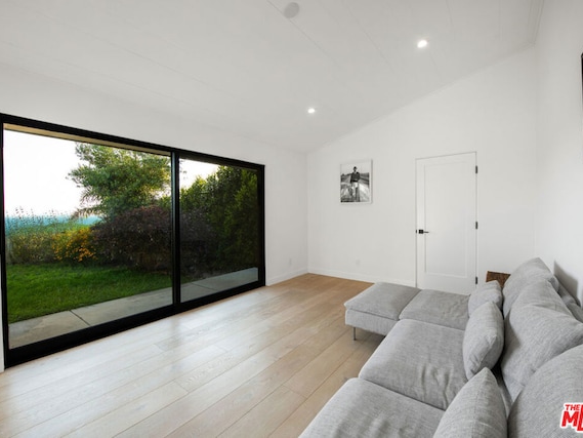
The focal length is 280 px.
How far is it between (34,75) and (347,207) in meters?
4.47

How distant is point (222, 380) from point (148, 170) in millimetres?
2472

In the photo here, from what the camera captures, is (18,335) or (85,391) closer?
(85,391)

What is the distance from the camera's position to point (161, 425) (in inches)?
66.8

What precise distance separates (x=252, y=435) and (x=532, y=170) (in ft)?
14.2

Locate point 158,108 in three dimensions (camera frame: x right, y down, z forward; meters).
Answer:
(-1.54, -1.28, 3.16)

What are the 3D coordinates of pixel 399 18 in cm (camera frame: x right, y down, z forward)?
(97, -182, 257)

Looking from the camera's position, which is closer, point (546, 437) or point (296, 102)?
point (546, 437)

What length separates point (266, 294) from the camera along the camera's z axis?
4.26 metres

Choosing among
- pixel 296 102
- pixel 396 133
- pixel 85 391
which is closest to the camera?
pixel 85 391

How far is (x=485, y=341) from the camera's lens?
55.0 inches

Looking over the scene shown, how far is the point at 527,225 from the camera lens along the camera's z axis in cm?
375

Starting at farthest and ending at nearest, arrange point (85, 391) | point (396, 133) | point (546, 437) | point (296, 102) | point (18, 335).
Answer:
point (396, 133)
point (296, 102)
point (18, 335)
point (85, 391)
point (546, 437)

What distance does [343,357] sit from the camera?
2492mm

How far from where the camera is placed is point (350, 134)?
201 inches

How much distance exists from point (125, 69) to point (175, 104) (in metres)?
0.71

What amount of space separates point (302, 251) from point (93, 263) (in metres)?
3.60

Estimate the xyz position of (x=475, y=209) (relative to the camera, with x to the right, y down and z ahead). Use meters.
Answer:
(2.61, -0.13, 4.05)

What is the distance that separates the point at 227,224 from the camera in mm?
4318

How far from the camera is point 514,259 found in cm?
383

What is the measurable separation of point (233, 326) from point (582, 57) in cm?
348

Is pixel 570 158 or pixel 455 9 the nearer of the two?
pixel 570 158

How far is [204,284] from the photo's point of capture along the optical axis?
3953 mm
